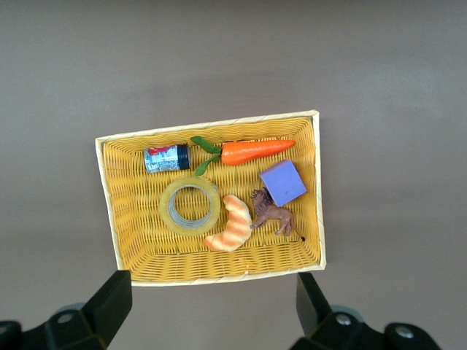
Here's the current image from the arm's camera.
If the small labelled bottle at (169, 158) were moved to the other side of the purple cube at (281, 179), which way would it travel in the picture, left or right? right
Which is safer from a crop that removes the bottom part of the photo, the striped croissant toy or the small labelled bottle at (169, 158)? the small labelled bottle
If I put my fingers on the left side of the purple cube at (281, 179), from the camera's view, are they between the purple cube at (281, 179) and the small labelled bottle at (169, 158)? yes
